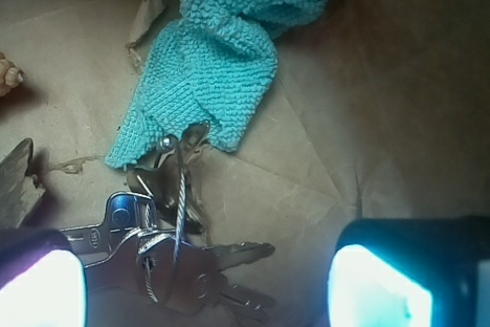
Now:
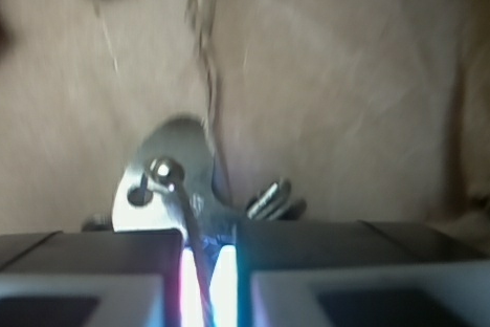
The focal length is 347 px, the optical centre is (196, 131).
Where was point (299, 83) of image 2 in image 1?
[261, 214]
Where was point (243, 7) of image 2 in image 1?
[218, 170]
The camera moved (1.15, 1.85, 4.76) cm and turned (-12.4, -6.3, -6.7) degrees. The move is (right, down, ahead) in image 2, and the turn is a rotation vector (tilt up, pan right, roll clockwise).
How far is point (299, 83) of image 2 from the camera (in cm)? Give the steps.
In image 1: (261, 214)
Lens distortion: small
With the camera's turn undone = (261, 214) rotated by (12.4, 6.3, 6.7) degrees = (293, 148)
Disparity in y = 148 - 83 = 65 px
Pixels from centre = 148 - 131 = 17 px
Depth = (focal length * move down - pixels from centre * move ahead) / disparity = (347 * 1.85 - 17 * 4.76) / 65 = (641.95 - 80.92) / 65 = 561.03 / 65 = 8.6 cm
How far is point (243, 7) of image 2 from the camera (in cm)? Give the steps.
In image 1: (218, 170)
Lens distortion: small
With the camera's turn undone = (218, 170) rotated by (12.4, 6.3, 6.7) degrees = (256, 99)
Disparity in y = 99 - 7 = 92 px
Pixels from centre = 99 - 131 = -32 px
Depth = (focal length * move down - pixels from centre * move ahead) / disparity = (347 * 1.85 - (-32) * 4.76) / 92 = (641.95 - (-152.32)) / 92 = 794.27 / 92 = 8.6 cm
